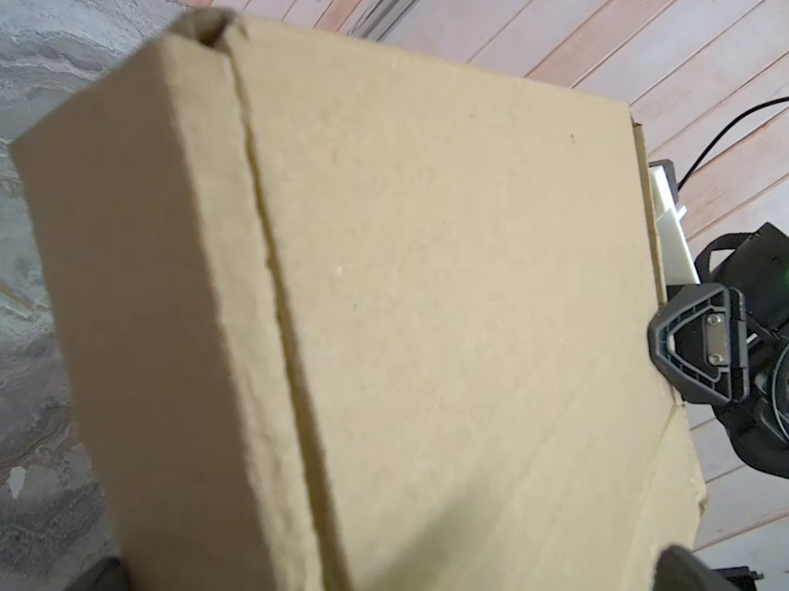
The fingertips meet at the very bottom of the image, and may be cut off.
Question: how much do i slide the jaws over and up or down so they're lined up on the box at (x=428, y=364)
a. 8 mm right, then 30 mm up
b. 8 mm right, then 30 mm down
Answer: a.

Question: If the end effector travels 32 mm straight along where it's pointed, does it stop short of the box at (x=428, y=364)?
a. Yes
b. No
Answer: b.

